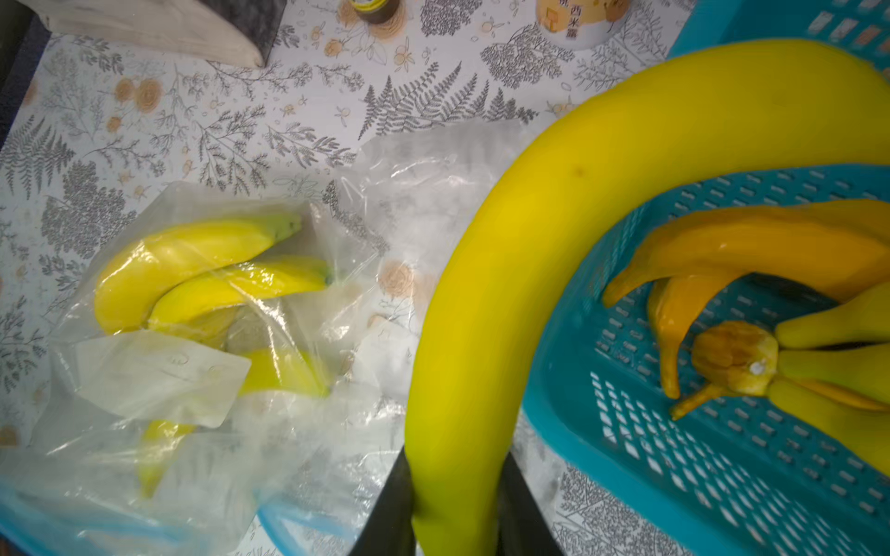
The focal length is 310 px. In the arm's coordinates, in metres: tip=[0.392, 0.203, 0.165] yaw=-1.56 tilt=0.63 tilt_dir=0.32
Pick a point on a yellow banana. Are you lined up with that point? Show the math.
Yellow banana: pixel (802, 101)
Going straight down, the gripper lands at: (451, 457)
Error right in the image ≈ 0.071 m
Error up in the image ≈ 0.074 m
Image right, in the arm's axes = (cos(yaw), sin(yaw)) = (cos(-1.56), sin(-1.56)) = (0.011, -1.000)
Image up, in the arm's axes = (-sin(yaw), cos(yaw)) = (1.000, 0.011)
Move = error right · image right + error up · image up = 0.071 · (0.011, -1.000) + 0.074 · (1.000, 0.011) = (0.075, -0.070) m
Goal = tip + move = (0.392, 0.203) + (0.075, -0.070) = (0.467, 0.133) m
Distance to move = √(0.075² + (-0.070)²) = 0.103 m
Lined up (within 0.02 m)? 0.103 ≥ 0.02, so no
